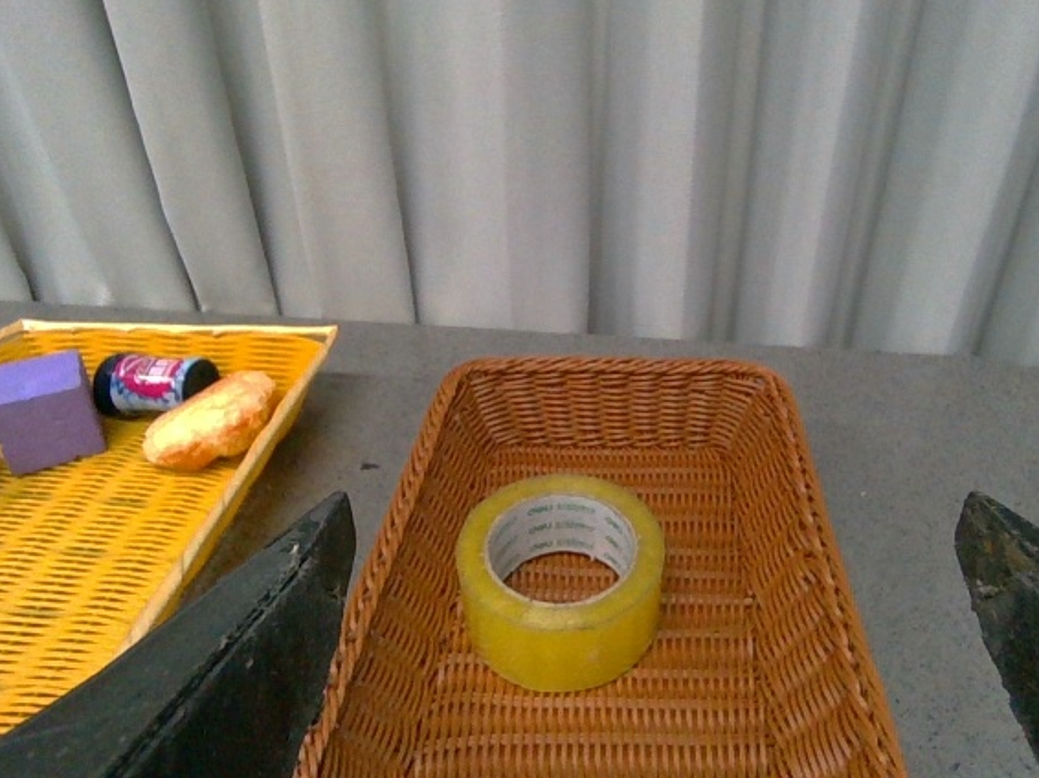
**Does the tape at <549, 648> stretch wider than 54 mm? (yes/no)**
Yes.

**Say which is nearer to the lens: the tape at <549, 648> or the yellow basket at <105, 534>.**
The tape.

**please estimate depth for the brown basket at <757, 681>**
374 mm.

